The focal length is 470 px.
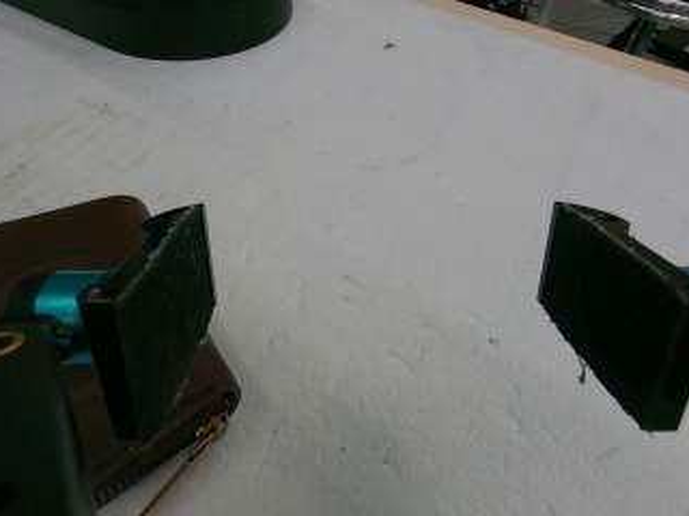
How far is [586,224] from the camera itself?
3.72 inches

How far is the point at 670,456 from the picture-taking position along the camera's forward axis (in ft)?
0.521

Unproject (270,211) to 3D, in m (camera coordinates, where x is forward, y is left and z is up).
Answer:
(0.218, 0.035, 0.022)

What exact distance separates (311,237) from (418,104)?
126 mm

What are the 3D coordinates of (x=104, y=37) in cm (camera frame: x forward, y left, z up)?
(29.5, 15.3, 14.1)

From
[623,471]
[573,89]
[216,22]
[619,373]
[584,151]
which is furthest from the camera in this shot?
[573,89]

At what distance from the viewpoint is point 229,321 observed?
0.592ft

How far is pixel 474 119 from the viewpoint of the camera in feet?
0.908

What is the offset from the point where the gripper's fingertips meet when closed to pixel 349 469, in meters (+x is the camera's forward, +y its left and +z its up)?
(0.037, 0.006, -0.061)

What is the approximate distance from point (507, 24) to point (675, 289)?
350mm

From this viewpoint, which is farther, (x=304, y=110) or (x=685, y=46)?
(x=685, y=46)

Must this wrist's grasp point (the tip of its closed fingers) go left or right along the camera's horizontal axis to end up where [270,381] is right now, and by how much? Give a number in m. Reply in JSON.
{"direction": "left", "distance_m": 0.034}

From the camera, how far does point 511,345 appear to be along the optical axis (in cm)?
18.3

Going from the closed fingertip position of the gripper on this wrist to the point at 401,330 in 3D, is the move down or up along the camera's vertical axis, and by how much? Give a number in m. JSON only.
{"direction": "down", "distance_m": 0.022}

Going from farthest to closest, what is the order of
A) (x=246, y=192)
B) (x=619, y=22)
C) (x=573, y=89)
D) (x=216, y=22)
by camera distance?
(x=619, y=22), (x=573, y=89), (x=216, y=22), (x=246, y=192)

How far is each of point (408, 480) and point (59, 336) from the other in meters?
0.115

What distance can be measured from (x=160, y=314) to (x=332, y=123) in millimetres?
203

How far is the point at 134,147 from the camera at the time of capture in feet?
0.791

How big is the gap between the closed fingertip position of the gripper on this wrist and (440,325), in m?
0.082

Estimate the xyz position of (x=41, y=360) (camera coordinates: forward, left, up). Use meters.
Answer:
(0.061, 0.040, -0.014)

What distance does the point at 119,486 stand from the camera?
131 millimetres

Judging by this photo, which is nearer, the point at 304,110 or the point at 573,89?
the point at 304,110

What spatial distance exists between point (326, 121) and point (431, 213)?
0.087 meters

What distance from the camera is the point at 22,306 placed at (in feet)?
0.256

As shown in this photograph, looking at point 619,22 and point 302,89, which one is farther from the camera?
point 619,22

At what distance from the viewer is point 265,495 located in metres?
0.143

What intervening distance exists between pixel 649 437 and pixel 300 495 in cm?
12.1
